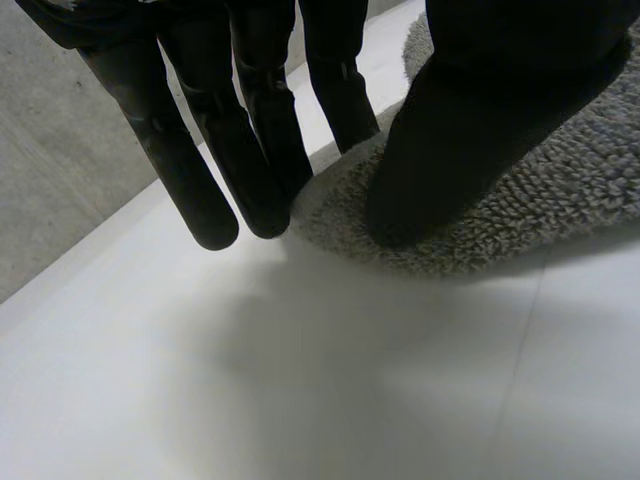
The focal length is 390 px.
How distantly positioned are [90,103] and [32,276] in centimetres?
23.5

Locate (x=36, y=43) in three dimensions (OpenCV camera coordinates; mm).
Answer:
(-347, -244, 475)

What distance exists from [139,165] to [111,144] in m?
0.045

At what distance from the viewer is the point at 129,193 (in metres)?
0.551

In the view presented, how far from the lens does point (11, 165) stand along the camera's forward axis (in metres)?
0.457

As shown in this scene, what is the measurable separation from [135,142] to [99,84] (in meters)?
0.085

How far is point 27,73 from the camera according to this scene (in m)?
0.469

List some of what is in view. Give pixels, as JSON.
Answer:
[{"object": "towel", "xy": [560, 191]}]

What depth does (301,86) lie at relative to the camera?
2.151 feet

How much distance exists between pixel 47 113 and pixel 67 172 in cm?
7.4

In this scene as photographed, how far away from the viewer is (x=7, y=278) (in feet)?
1.486

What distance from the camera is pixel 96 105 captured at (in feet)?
1.716

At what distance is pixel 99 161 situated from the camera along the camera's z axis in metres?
0.524

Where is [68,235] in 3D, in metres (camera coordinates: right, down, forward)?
(-0.322, -0.010, 0.497)

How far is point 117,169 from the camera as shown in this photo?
54.0cm
